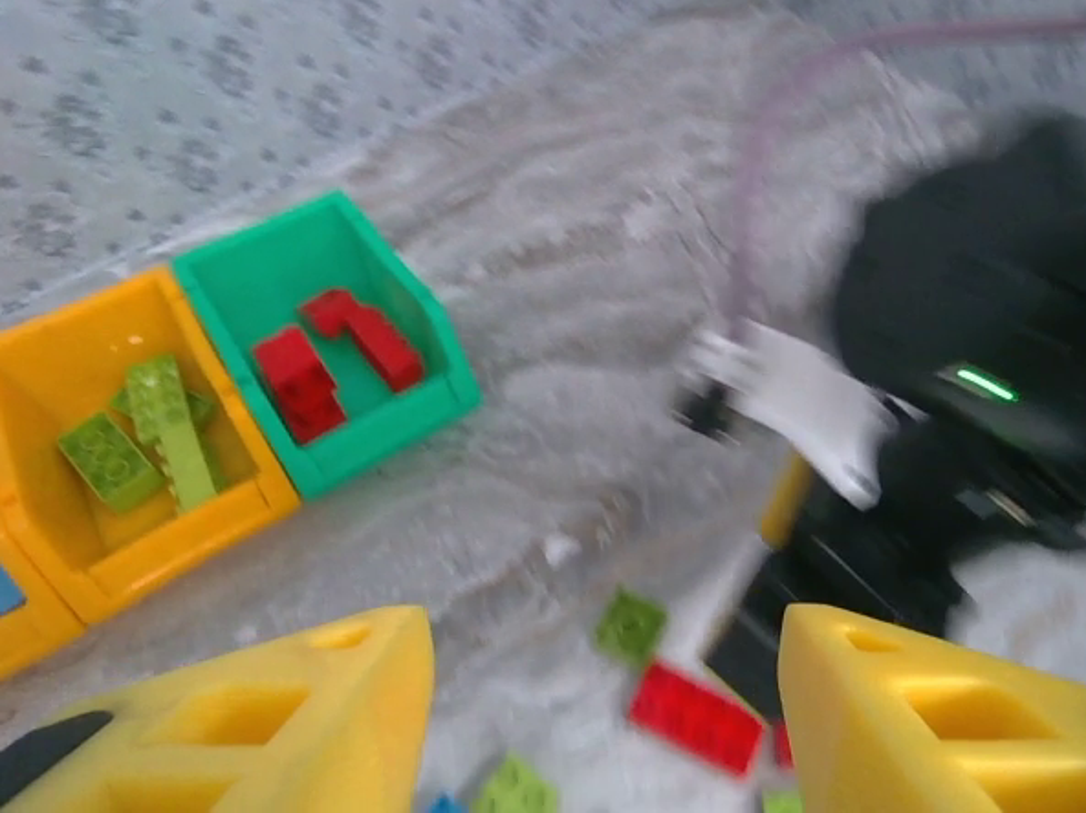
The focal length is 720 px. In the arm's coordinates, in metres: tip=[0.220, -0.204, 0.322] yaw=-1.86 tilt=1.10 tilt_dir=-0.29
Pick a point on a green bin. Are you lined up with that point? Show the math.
Green bin: pixel (385, 433)
Spot straight below the gripper: below the picture
Error right in the picture ~ -0.132 m
Error up in the picture ~ 0.205 m
Picture right, in the arm's axes = (cos(yaw), sin(yaw)) = (cos(-1.86), sin(-1.86)) = (-0.285, -0.958)
Picture up, in the arm's axes = (-sin(yaw), cos(yaw)) = (0.958, -0.285)
Move = error right * picture right + error up * picture up = -0.132 * (-0.285, -0.958) + 0.205 * (0.958, -0.285) = (0.234, 0.068) m
Goal = tip + move = (0.220, -0.204) + (0.234, 0.068) = (0.454, -0.136) m
Length of the move = sqrt(0.234**2 + 0.068**2) = 0.244 m
Lined up (within 0.02 m)? 0.244 >= 0.02, so no
